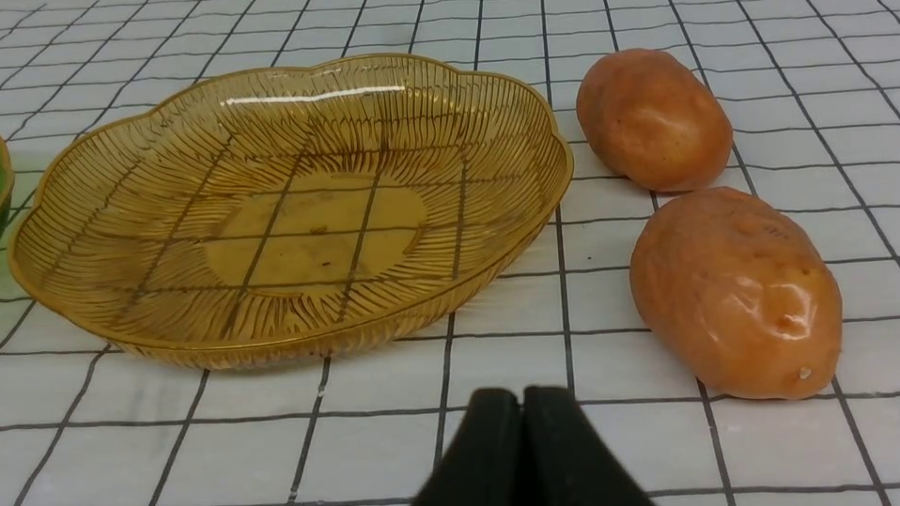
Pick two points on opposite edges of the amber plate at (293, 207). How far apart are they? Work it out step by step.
True size ≈ 24.2 cm
Edge pixels: (9, 250), (572, 173)
Apparent size = √((572 - 9)² + (250 - 173)²) = 568 px
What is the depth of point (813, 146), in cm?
45.6
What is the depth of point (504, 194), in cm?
43.0
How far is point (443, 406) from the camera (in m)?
0.322
